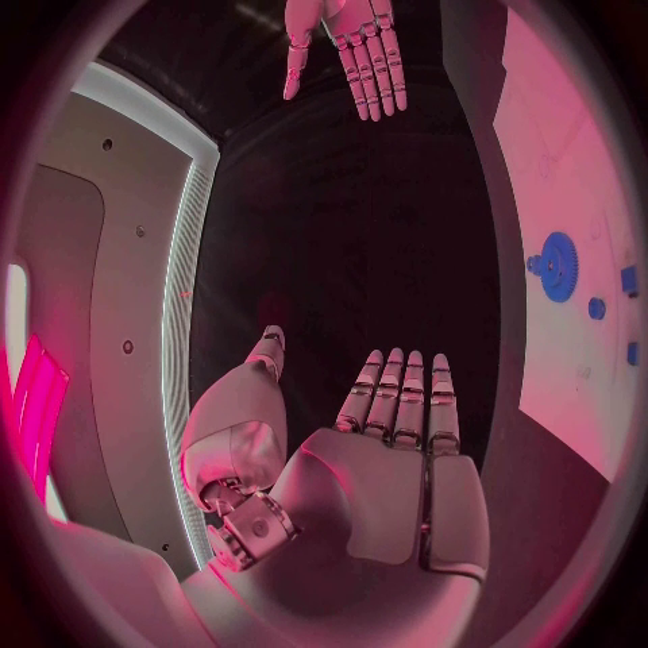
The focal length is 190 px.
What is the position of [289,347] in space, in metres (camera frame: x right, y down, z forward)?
(-0.151, 0.074, 0.737)

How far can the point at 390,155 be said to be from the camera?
1.885 ft

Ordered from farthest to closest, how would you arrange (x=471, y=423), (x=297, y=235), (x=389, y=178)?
(x=297, y=235) → (x=389, y=178) → (x=471, y=423)

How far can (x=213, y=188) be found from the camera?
3.407 feet

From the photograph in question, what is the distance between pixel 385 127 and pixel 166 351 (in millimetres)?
1560

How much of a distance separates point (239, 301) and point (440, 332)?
88.3 cm

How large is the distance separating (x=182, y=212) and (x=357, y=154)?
113.4 centimetres

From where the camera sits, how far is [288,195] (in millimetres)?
766

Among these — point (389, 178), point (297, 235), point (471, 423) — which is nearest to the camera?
point (471, 423)

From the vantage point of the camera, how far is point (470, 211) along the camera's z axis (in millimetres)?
460

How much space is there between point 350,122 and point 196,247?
112.9cm

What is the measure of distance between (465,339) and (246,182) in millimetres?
1209

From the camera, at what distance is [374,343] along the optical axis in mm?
599

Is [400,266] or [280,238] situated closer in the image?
[400,266]

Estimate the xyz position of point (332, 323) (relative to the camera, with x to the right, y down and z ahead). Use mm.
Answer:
(21, -5, 663)

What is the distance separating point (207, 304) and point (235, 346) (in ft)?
1.121

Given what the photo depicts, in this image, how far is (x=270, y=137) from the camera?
0.827m

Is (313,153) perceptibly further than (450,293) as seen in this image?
Yes

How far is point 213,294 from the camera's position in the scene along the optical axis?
37.83 inches

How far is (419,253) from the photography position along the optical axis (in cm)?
54.1

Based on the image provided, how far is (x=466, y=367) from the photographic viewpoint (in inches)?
18.51

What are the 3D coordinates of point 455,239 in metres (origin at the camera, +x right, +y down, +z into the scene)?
(0.419, -0.222, 0.488)

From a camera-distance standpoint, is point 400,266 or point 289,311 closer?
point 400,266
